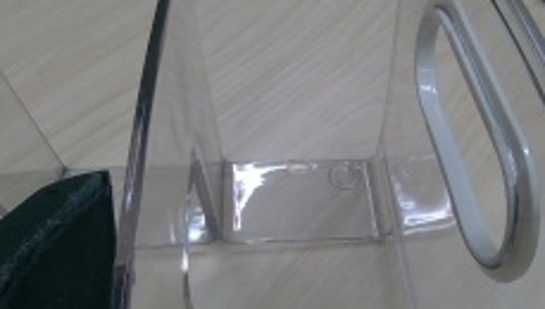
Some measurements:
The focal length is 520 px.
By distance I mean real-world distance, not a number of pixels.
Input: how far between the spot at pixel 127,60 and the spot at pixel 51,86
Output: 0.046 m
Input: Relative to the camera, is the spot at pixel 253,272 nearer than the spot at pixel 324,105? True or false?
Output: True
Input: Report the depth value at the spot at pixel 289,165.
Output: 0.267 m
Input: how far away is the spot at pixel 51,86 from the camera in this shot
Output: 0.311 m
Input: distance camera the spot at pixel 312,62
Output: 0.312 m
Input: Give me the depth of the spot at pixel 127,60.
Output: 0.321 m
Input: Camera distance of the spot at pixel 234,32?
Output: 0.333 m
